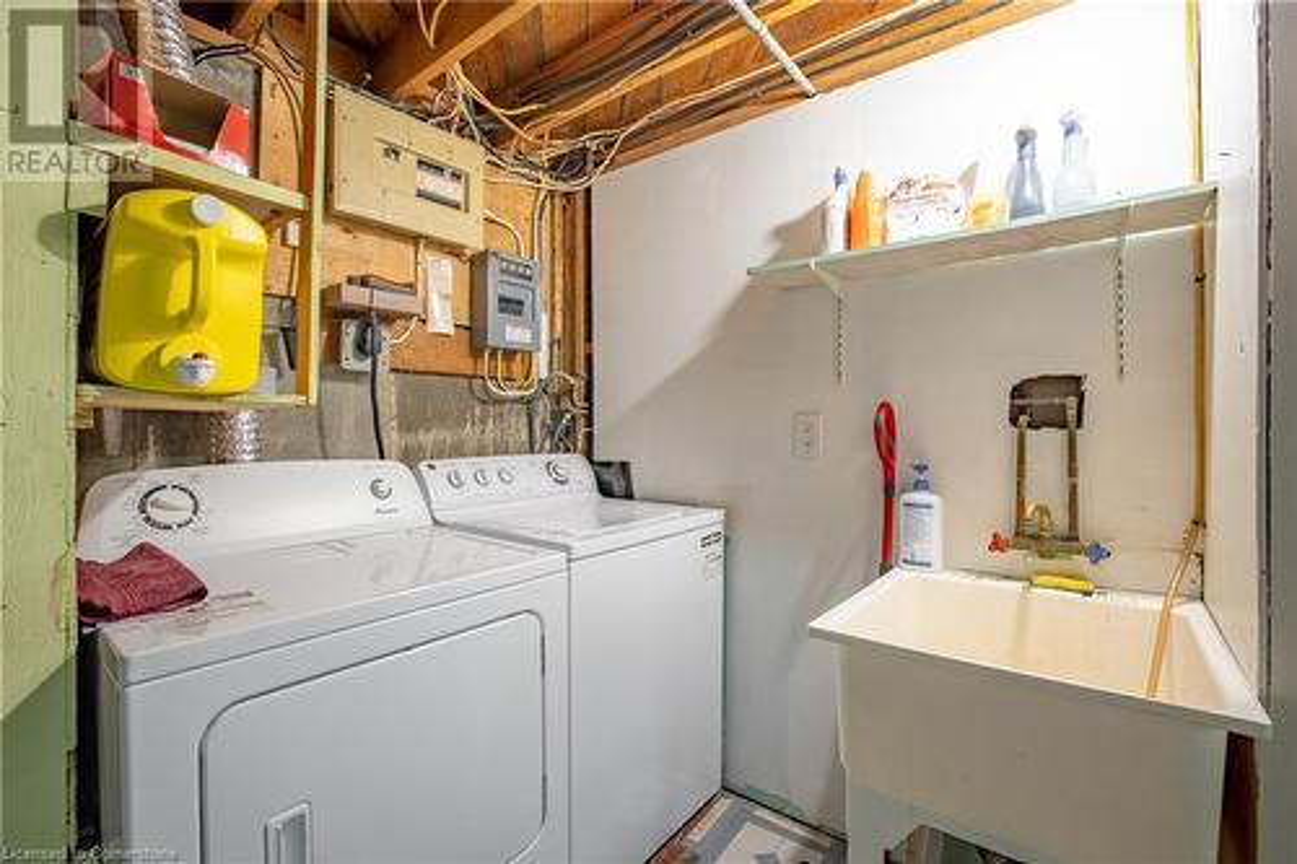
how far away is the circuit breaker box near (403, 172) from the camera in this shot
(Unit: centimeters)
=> 165cm
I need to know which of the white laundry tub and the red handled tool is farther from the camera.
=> the red handled tool
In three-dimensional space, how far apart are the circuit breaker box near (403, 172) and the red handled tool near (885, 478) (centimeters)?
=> 133cm
